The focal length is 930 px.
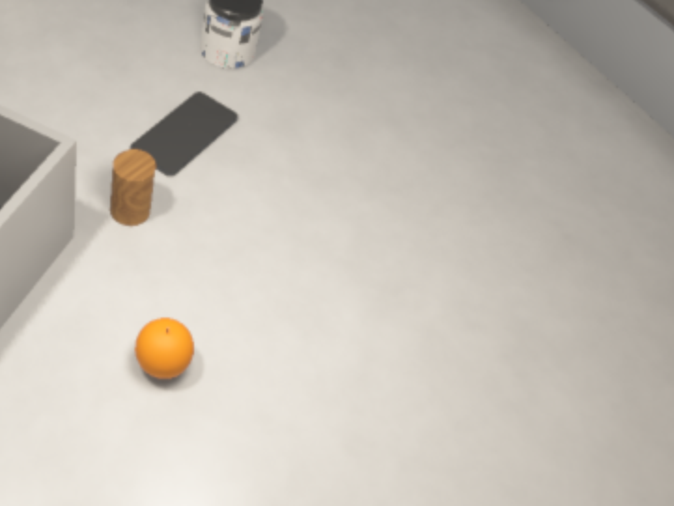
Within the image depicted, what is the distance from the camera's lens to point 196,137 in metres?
1.25

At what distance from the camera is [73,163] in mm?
1002

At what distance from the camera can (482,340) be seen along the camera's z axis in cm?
115.9

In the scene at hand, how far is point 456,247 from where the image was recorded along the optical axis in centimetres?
124.1

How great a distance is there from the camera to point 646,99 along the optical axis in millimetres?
1456

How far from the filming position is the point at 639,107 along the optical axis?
150.2 centimetres

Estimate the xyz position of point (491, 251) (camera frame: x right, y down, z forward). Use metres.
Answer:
(0.194, -0.006, 1.250)

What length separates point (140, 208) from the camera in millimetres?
1119

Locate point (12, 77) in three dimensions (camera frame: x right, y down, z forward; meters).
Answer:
(-0.456, -0.244, 1.251)

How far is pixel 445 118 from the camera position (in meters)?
1.39

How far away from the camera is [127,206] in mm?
1110
